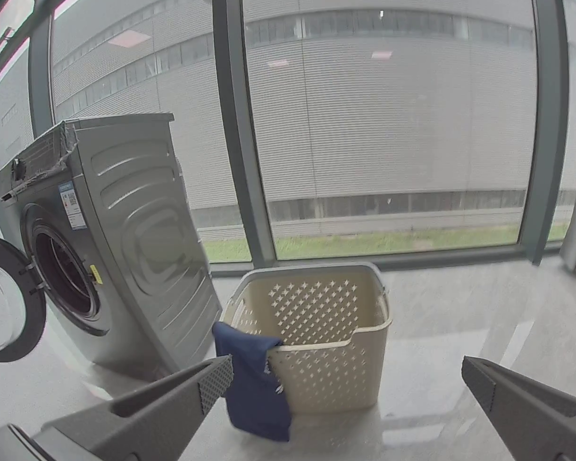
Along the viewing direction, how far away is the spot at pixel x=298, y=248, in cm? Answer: 133.5 cm
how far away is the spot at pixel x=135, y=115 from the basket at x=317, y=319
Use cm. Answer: 80.5 cm
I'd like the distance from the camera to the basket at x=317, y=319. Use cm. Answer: 74.3 cm
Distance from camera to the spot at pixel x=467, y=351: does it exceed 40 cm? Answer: Yes
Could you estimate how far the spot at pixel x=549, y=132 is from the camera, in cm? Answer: 70.9 cm
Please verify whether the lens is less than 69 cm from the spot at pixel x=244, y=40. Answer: No
